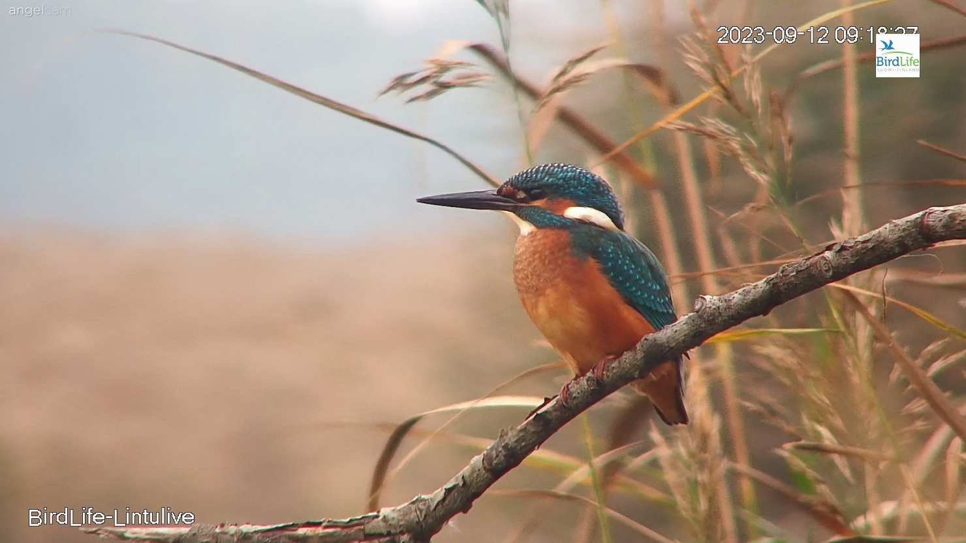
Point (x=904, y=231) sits 0.293 metres from the camera.
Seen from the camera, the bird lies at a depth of 0.421 metres.
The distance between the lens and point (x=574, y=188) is 0.433 metres.
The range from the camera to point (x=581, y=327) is 0.404 metres.
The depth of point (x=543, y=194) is 0.435 metres.
